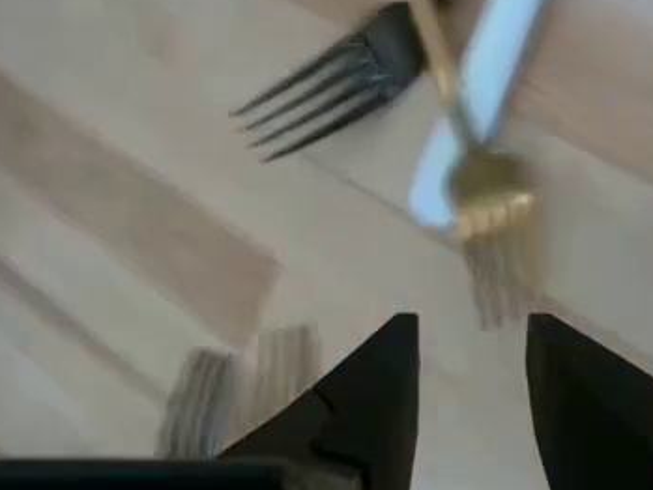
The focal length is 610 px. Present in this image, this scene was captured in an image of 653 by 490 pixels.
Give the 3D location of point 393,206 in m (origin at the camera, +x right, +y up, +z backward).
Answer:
(0.023, 0.013, -0.202)

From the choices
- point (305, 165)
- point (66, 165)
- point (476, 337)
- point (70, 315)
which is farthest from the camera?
point (70, 315)

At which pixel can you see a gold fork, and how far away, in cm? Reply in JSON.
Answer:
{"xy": [453, 103], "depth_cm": 17.6}

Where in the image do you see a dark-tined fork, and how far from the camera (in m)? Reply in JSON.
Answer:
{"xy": [333, 81], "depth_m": 0.204}

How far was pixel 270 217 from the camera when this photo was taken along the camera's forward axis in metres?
0.234

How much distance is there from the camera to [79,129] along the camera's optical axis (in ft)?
0.938

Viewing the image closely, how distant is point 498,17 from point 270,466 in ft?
0.505

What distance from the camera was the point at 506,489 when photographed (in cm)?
19.9

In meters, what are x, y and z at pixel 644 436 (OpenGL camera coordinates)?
(0.033, -0.020, -0.059)

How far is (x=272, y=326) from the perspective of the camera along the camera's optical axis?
24.4 cm

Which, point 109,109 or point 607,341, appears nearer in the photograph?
point 607,341

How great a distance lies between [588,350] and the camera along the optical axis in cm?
8.3

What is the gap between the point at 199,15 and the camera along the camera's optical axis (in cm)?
23.4

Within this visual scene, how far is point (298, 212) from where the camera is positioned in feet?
0.740

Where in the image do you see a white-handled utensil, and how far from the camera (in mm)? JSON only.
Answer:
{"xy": [491, 40], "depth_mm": 164}

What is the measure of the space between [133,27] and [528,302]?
18.8 cm

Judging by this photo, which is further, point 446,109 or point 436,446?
point 436,446

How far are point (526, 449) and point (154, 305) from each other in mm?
170

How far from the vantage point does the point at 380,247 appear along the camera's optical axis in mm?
208

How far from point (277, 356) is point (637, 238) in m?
0.143
